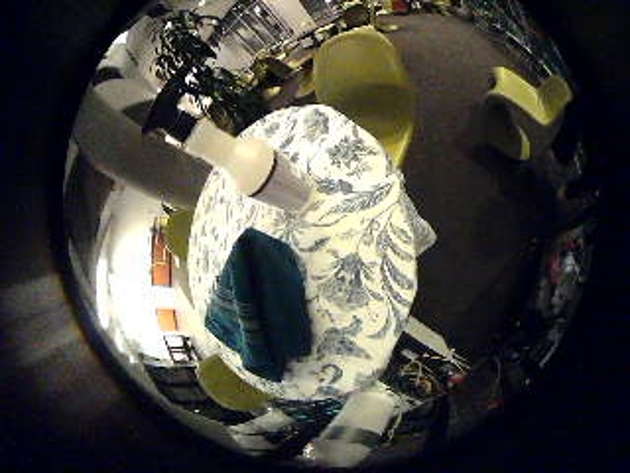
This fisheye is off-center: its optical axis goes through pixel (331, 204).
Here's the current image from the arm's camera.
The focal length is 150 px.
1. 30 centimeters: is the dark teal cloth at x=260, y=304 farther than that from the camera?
No
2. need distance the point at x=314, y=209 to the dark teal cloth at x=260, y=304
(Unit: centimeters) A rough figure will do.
~18 centimeters
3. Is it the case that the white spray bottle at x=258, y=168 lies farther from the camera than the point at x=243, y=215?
No
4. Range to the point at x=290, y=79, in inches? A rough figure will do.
~91 inches
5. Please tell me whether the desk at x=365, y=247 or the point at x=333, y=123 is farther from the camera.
The point at x=333, y=123
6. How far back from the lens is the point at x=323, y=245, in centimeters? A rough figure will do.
~24 centimeters
